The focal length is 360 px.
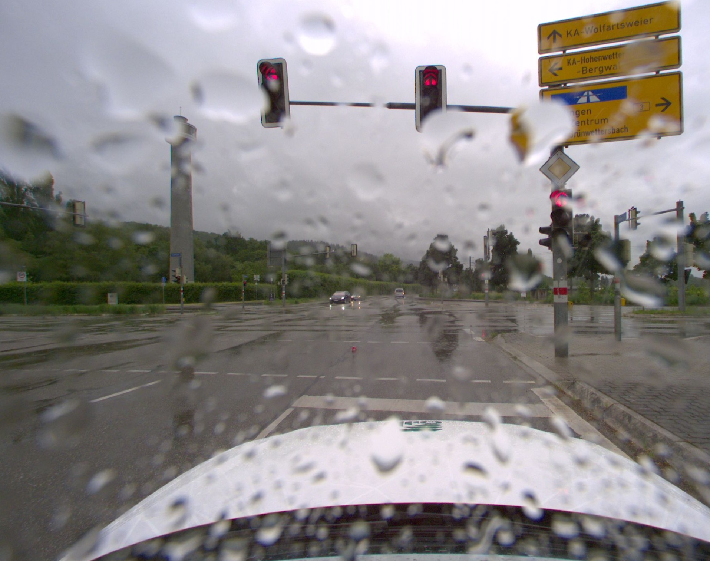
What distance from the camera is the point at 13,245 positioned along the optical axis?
302 feet

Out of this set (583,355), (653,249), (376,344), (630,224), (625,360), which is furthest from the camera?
(653,249)

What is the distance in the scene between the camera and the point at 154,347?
11022mm

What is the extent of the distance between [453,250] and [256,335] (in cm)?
4350

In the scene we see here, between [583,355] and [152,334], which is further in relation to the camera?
[152,334]

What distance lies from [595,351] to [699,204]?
3.65 m

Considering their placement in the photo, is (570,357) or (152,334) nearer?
(570,357)

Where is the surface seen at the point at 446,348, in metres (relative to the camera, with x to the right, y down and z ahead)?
(2.32, 1.67, 8.66)

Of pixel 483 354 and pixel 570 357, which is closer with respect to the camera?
pixel 570 357

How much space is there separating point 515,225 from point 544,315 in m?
2.03

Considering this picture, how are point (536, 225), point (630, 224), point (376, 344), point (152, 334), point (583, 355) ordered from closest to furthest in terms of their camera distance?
point (583, 355)
point (536, 225)
point (376, 344)
point (152, 334)
point (630, 224)

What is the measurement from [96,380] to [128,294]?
150 feet

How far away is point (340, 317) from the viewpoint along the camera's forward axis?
19.5 metres

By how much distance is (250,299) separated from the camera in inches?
2217

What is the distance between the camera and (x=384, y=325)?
14549mm

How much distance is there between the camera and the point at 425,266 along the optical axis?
62.9 meters

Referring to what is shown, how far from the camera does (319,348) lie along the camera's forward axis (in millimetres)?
9240

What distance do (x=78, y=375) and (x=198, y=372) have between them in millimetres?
2236

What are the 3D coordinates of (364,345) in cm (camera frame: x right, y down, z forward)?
(33, 172, 975)

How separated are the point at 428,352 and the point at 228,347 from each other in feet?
17.6

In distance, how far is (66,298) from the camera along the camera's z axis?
45.6 m

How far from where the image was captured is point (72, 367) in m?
8.58

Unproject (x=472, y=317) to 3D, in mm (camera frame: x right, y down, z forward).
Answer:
(5866, 1797, 17033)
